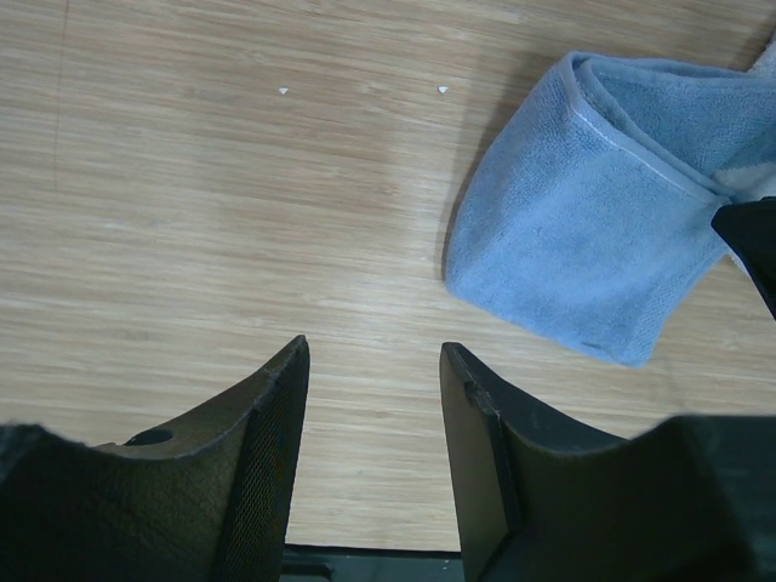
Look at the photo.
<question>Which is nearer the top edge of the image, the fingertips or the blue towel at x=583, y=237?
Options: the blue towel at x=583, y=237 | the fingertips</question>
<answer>the blue towel at x=583, y=237</answer>
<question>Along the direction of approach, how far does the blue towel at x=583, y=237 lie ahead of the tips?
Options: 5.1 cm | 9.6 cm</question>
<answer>9.6 cm</answer>
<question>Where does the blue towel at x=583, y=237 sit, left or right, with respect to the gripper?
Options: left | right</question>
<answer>right</answer>
